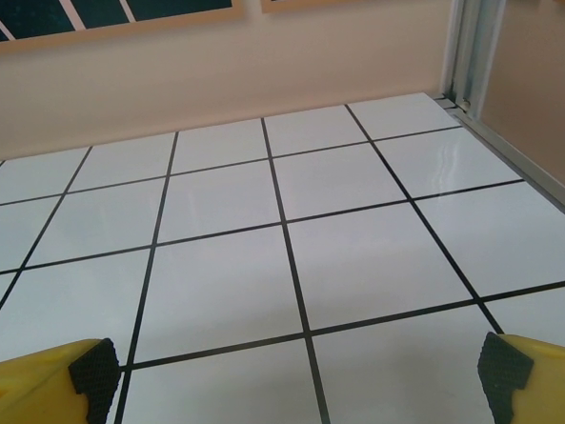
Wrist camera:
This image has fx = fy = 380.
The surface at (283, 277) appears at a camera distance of 0.244 m.
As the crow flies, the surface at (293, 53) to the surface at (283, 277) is 0.295 m.
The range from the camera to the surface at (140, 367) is 0.205 m.
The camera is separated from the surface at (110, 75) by 0.426 m.
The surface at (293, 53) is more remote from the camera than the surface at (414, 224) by 0.166 m.
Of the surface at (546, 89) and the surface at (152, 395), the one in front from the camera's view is the surface at (152, 395).
